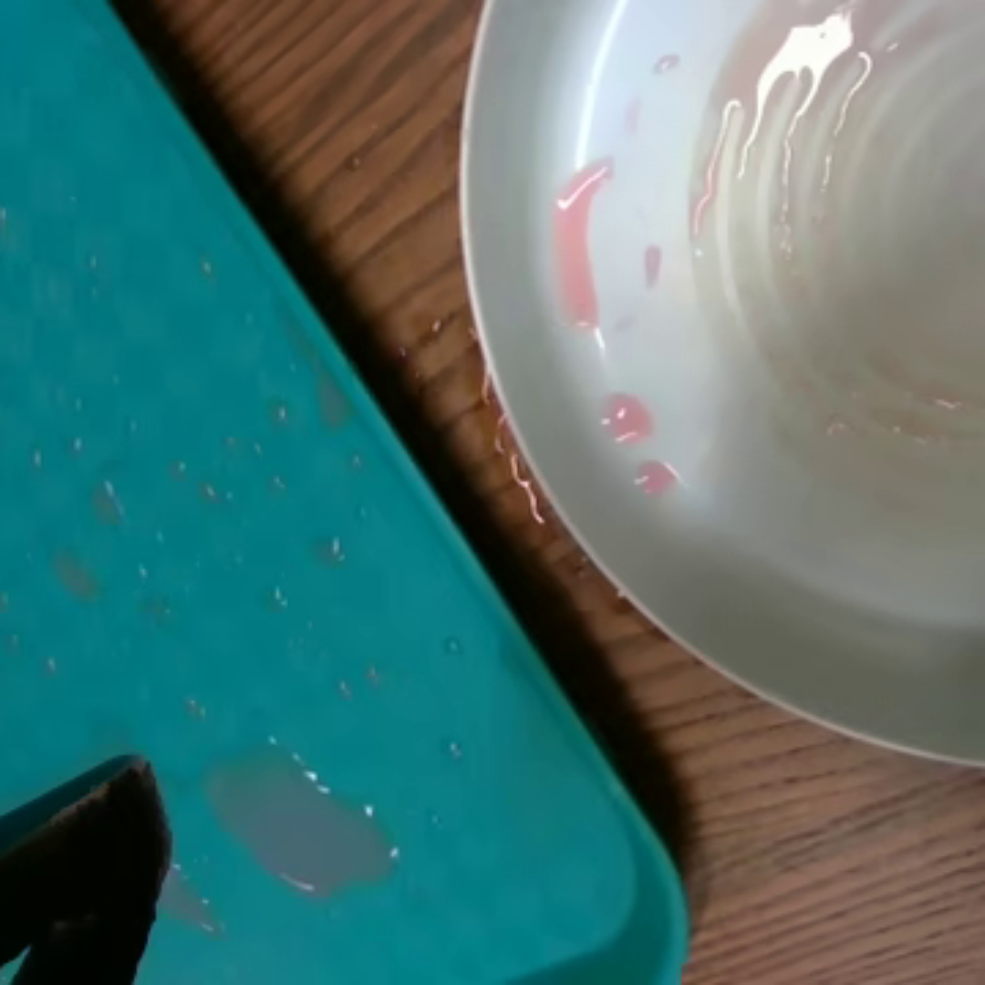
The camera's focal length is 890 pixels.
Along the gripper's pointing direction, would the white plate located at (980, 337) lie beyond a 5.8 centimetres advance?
Yes

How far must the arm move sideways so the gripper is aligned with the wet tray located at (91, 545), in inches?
5 inches left

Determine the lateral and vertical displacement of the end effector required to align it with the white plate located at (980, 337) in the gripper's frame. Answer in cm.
7 centimetres right; 3 centimetres up

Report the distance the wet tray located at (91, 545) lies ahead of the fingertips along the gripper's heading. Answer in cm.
Approx. 13 centimetres

